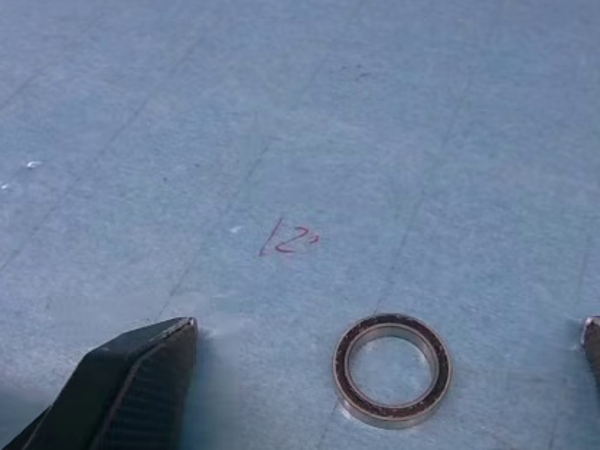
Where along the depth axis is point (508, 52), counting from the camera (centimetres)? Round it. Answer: I'd say 16 cm.
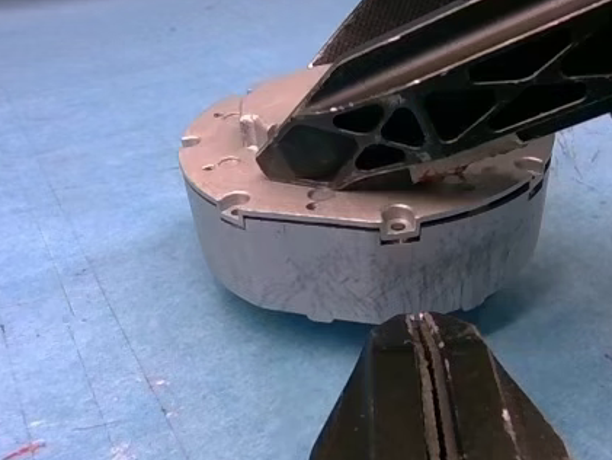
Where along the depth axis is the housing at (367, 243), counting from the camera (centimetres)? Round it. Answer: I'd say 12 cm.
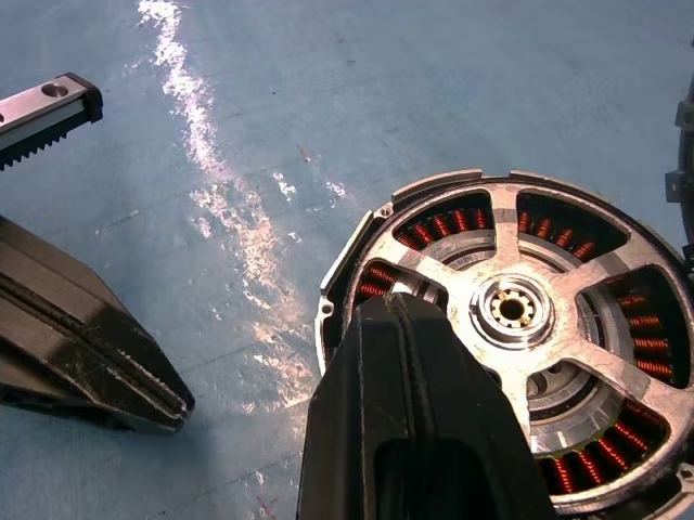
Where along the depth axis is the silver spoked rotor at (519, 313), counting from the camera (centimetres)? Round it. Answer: I'd say 11 cm.
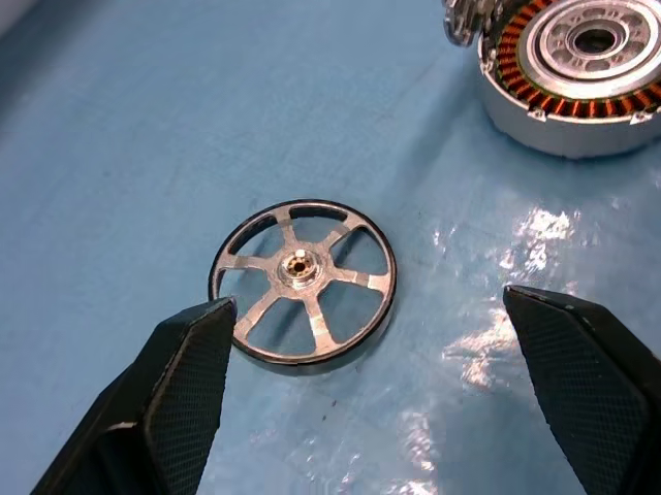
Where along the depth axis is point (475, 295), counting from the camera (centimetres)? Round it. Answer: I'd say 17 cm.
